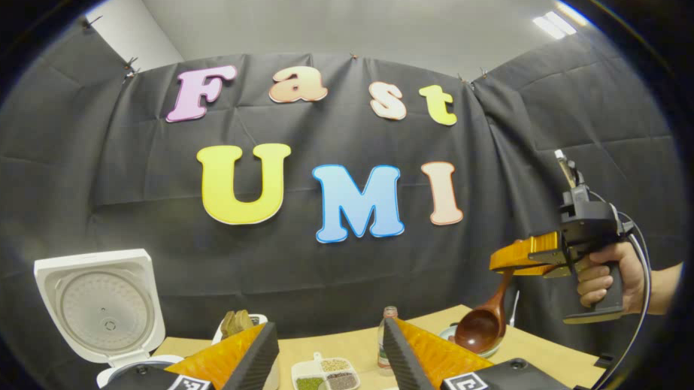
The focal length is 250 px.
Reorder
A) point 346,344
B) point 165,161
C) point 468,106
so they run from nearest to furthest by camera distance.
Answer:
1. point 346,344
2. point 165,161
3. point 468,106

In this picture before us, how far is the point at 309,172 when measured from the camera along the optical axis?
2.940ft

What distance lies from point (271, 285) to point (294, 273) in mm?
104

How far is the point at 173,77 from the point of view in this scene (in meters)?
0.79

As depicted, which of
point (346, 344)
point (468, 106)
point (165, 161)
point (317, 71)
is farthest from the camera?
point (468, 106)

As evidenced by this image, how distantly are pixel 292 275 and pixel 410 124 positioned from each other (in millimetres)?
904

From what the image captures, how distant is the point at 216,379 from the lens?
6.0 cm

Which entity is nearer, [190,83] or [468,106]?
[190,83]

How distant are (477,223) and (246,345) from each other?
116.5 centimetres

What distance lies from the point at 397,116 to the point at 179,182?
984 millimetres

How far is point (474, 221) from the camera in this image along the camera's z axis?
3.445 feet

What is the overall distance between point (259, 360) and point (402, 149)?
1.02m

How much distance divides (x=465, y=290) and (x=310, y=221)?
2.697 ft

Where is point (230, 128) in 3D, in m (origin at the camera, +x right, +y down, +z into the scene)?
(-0.453, -0.316, 0.843)

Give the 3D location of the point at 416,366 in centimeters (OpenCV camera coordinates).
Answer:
(3.5, 8.7, 8.0)

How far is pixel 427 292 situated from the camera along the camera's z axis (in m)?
0.92

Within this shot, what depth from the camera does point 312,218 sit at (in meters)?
0.87

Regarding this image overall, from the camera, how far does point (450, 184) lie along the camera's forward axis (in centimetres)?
103.3

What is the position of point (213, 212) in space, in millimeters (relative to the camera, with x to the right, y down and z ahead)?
(-476, 61, 764)

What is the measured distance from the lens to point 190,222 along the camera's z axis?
0.73m

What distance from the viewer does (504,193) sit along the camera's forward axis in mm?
1022

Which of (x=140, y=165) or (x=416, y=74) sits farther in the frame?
(x=416, y=74)

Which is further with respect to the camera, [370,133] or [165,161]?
[370,133]
